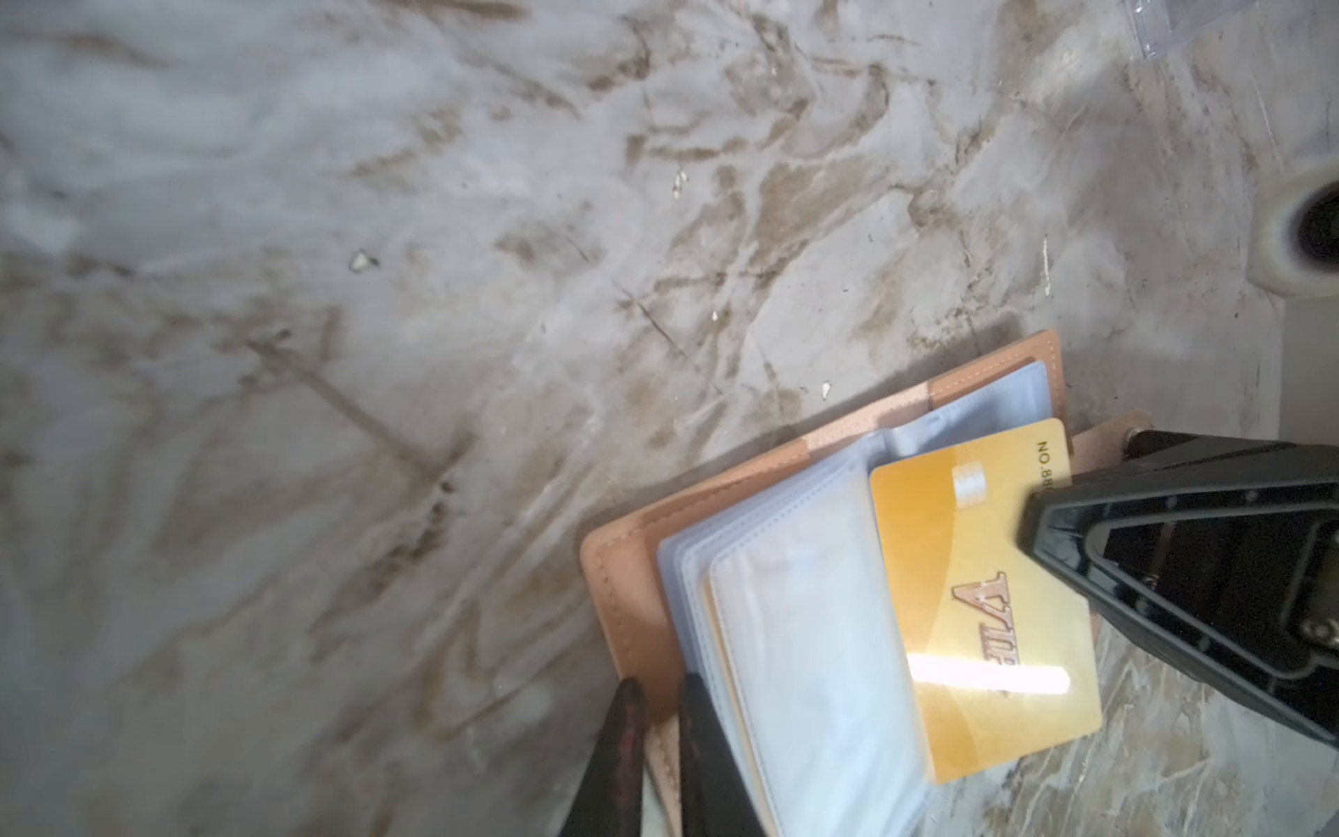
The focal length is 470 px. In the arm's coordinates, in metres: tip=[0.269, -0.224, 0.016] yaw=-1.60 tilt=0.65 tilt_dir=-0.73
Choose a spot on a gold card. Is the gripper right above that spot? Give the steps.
Gold card: pixel (997, 635)
Spot straight below the gripper: (639, 693)
Gap right in the picture: about 0.096 m
Gap up in the picture: about 0.003 m
Picture right, in the arm's axes = (cos(yaw), sin(yaw)) = (cos(-1.60), sin(-1.60)) = (-0.029, -1.000)
Picture up, in the arm's axes = (-sin(yaw), cos(yaw)) = (1.000, -0.029)
Move = gap right * picture right + gap up * picture up = 0.096 * (-0.029, -1.000) + 0.003 * (1.000, -0.029) = (0.000, -0.096) m
Goal = tip + move = (0.269, -0.224) + (0.000, -0.096) = (0.269, -0.320) m
Distance to move = sqrt(0.000^2 + (-0.096)^2) = 0.096 m
Lined up (within 0.02 m)? 0.096 >= 0.02, so no
